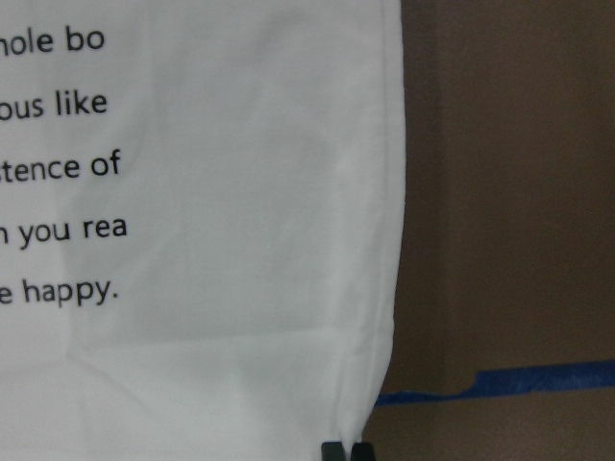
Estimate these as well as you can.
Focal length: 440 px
Input: Given 8.3 in, is the spot at pixel [415, 169] nearer the camera than that? (yes/no)
Output: yes
Input: Given 4 in, is the spot at pixel [287, 183] nearer the camera than that? (yes/no)
Output: no
Input: Given 3 in, is the spot at pixel [19, 226] nearer the camera than that? (yes/no)
Output: no
